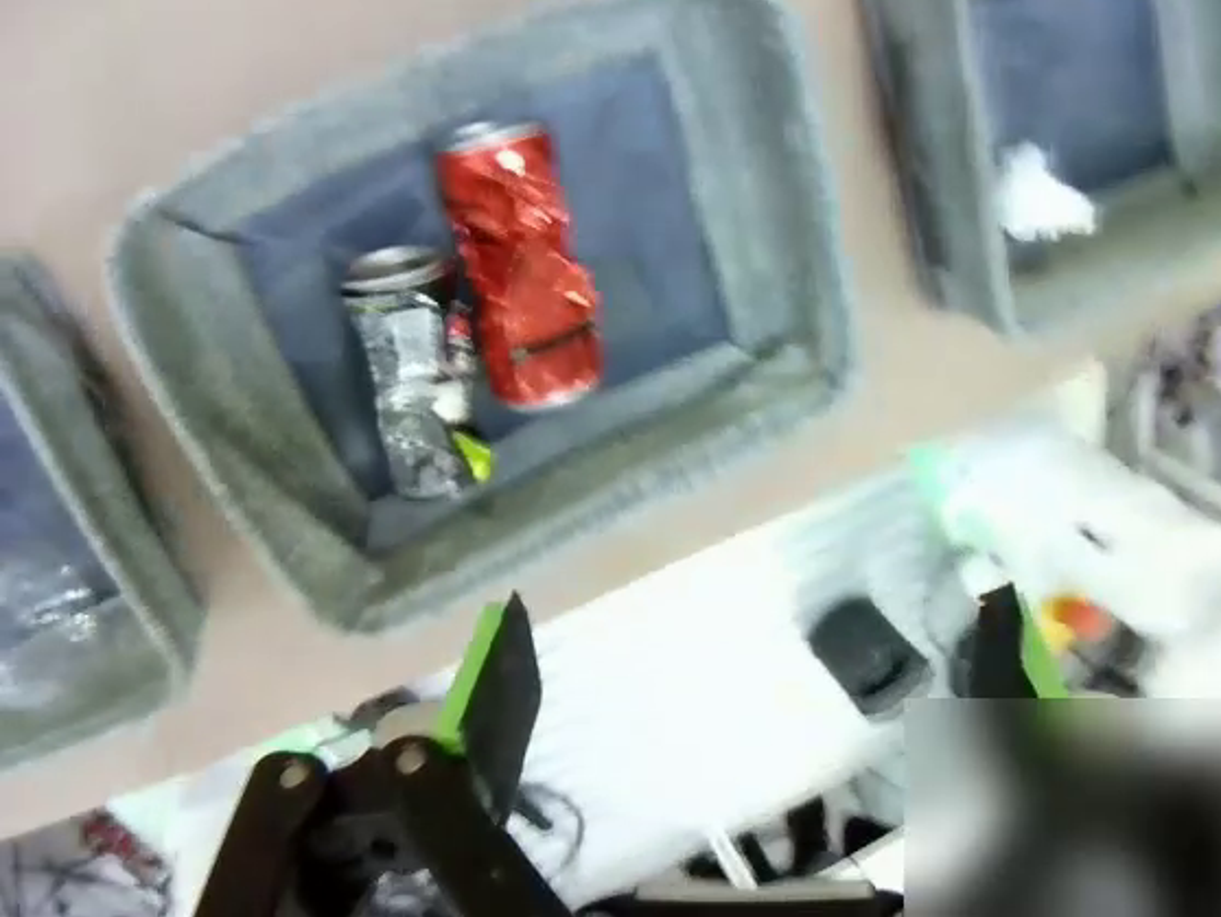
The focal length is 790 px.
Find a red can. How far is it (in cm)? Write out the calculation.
Location: (537, 298)
Endpoints: (467, 276), (569, 253)
Size in the image = √((569 - 467)² + (276 - 253)²) = 105 px
Actual size ≈ 4.6 cm
Depth = focal length · actual size / size in the image = 790 · 4.6 / 105 = 34.6 cm
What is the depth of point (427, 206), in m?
0.339
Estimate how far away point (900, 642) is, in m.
0.696
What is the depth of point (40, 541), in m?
0.312
